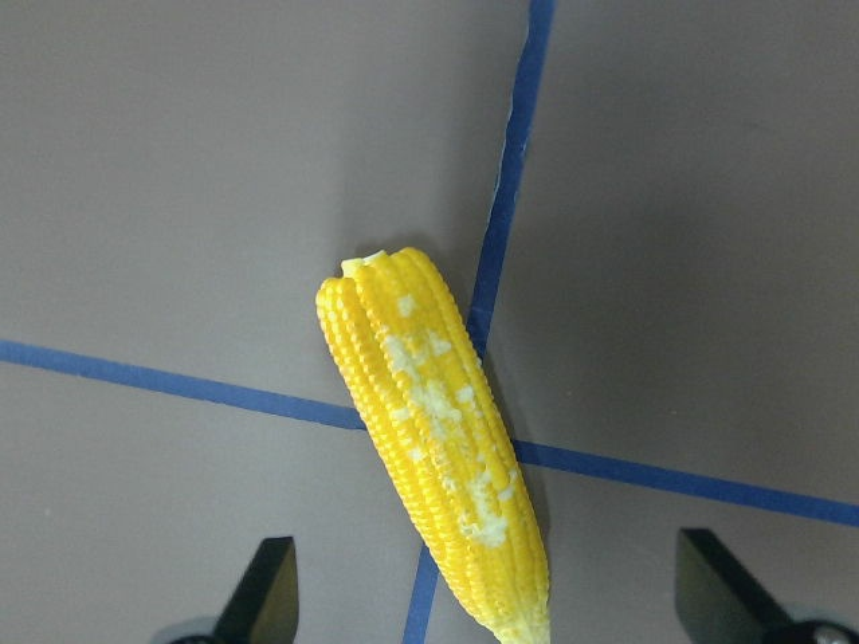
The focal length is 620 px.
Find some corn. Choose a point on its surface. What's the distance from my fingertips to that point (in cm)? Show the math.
Where the fingertips would meet: pixel (481, 547), depth ≈ 16.0 cm
Corn: pixel (430, 456), depth ≈ 22.8 cm
Ahead = object depth - fingertip depth = 22.8 - 16.0 = 6.8 cm
Right of the fingertips ≈ -1.4 cm
Down from the fingertips ≈ -0.9 cm
Straight-line distance = √(ahead² + right² + down²) = √(6.8² + (-1.4)² + (-0.9)²) = 7.0 cm
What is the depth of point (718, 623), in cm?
12.4
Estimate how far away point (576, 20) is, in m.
0.246
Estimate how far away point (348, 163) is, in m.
0.257
